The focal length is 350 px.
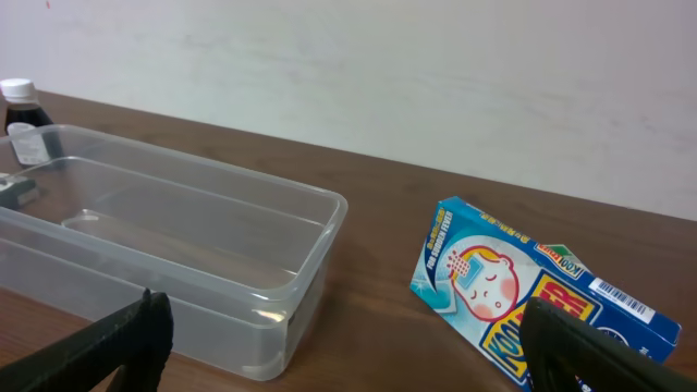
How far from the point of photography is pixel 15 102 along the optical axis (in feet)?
1.346

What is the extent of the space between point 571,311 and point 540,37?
40.8 cm

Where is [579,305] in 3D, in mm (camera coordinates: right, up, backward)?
(154, -73, -230)

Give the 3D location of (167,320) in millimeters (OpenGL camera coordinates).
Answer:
(-48, -34, -94)

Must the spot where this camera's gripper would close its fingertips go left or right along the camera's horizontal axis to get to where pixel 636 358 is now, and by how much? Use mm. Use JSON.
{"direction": "right", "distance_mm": 53}

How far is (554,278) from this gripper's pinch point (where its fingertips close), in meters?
0.205

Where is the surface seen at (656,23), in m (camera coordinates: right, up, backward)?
(0.404, 0.222, -0.456)

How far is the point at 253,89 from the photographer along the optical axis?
0.612 metres

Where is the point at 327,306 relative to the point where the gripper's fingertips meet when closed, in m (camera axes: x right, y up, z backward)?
(-0.016, -0.066, -0.224)

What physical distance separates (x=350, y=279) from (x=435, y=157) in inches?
12.76

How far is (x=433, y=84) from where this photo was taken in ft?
1.784

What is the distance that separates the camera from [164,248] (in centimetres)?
35.6

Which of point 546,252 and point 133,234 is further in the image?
point 133,234

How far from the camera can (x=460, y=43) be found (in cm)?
51.0

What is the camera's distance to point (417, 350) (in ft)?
0.952

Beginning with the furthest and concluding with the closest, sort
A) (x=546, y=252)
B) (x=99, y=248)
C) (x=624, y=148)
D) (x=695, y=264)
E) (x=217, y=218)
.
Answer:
(x=624, y=148) → (x=695, y=264) → (x=217, y=218) → (x=546, y=252) → (x=99, y=248)

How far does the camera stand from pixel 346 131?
60.9 cm

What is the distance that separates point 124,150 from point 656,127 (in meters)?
0.691

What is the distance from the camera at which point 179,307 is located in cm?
22.4

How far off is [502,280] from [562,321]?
20.7 cm

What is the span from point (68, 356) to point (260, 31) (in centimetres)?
58.3

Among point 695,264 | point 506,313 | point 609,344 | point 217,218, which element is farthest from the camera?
point 695,264

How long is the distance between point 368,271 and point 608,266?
0.981ft

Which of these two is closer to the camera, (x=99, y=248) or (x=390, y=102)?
(x=99, y=248)

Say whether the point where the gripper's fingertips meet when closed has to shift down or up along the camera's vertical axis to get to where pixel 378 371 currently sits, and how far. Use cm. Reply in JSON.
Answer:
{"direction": "down", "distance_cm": 10.1}

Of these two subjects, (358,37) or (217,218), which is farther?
(358,37)

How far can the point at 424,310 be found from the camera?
32.7 centimetres
